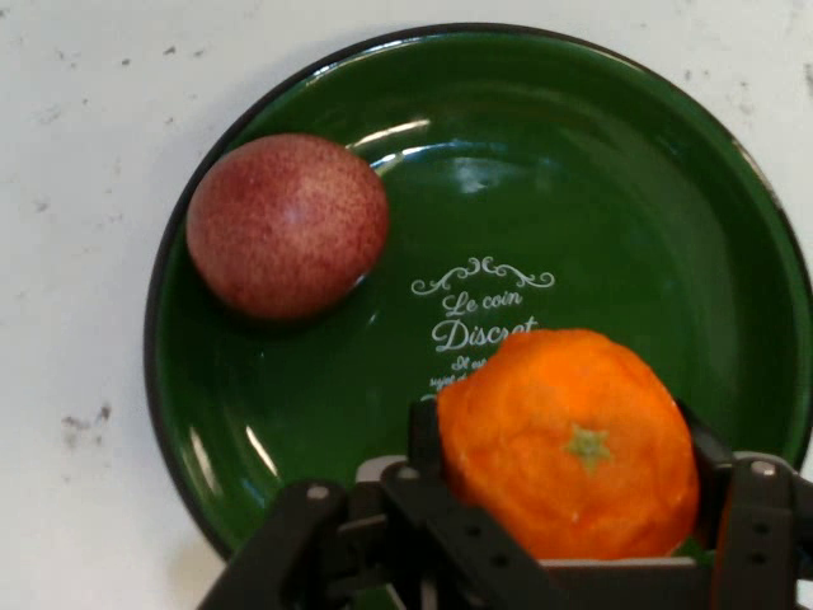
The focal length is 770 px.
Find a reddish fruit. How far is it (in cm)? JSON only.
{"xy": [288, 225], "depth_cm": 23.5}
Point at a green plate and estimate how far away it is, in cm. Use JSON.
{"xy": [712, 229], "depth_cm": 29.0}
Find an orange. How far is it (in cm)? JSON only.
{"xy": [568, 445], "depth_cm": 14.7}
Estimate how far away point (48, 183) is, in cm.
29.9
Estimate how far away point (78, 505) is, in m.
0.272
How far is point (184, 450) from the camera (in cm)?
25.0
